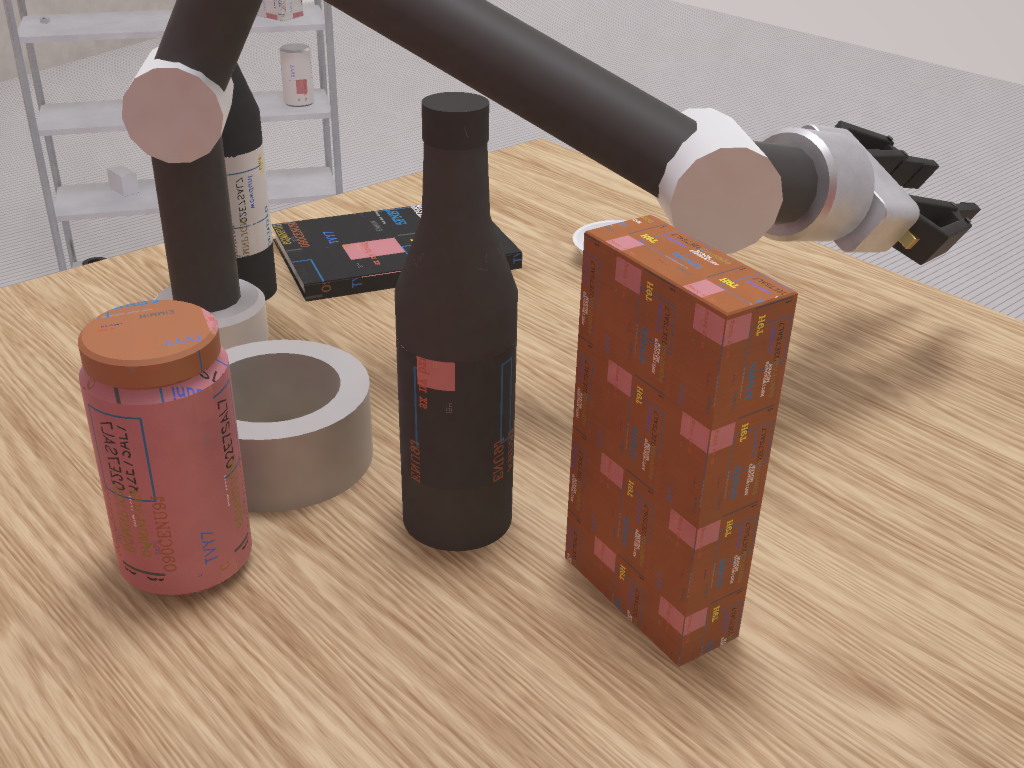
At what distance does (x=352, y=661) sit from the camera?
20.25 inches

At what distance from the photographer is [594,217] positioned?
0.974m

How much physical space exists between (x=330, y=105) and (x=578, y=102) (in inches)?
74.61

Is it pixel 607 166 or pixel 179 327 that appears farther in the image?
pixel 607 166

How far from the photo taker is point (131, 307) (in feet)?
1.704

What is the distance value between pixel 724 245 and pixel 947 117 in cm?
417.3

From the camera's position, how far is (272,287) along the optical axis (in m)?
0.828

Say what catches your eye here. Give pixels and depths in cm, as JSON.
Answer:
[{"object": "jar", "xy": [166, 445], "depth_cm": 49.8}]

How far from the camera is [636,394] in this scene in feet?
1.587

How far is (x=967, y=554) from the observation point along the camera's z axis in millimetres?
590

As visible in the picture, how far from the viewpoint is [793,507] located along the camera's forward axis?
62.2 centimetres

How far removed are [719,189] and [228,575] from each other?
312 millimetres

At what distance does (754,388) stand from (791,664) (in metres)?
0.151

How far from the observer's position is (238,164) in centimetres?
76.1

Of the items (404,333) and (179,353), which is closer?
(179,353)

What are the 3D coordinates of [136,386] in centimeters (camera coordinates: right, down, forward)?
(-16.4, 0.1, 48.2)

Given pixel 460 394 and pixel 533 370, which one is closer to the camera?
pixel 460 394

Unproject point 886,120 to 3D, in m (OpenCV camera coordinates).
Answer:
(1.442, -1.014, 4.259)
